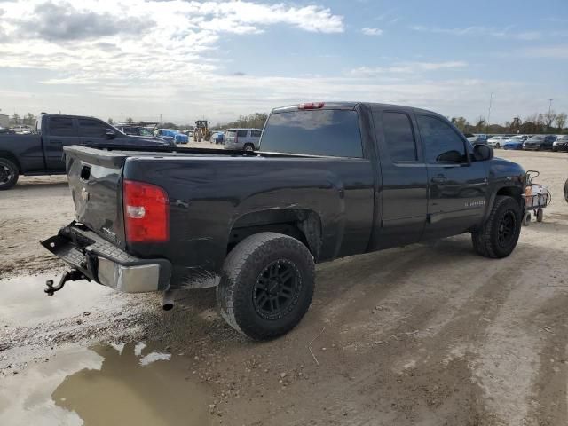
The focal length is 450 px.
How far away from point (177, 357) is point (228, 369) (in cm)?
45

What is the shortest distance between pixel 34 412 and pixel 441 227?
4.10m

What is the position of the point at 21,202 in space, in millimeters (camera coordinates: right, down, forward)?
(-5345, -208, 9195)

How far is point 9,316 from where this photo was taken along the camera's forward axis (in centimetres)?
393

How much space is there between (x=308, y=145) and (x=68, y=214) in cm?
529

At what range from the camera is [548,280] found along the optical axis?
5.07m

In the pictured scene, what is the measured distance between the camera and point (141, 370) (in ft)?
10.4

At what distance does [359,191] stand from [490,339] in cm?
160

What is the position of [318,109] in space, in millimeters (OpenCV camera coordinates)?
(352, -1064, 4645)

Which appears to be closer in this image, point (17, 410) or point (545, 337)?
point (17, 410)

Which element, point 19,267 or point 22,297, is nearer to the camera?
point 22,297

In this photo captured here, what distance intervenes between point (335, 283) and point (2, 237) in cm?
480

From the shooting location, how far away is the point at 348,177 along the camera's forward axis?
3.90 meters

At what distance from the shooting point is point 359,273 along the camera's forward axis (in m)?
5.24

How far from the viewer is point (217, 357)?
331 cm

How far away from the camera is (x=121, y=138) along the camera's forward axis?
1241cm

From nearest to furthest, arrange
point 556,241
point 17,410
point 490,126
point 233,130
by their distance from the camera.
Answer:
point 17,410 < point 556,241 < point 233,130 < point 490,126

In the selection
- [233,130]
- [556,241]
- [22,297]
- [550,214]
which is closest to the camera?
[22,297]

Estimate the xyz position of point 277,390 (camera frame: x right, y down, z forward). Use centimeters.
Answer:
(-4, 115, 291)

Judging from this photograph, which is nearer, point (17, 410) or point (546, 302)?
point (17, 410)

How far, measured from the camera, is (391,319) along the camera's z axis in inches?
158

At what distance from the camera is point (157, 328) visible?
3783 mm

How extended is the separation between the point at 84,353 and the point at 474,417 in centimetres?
271
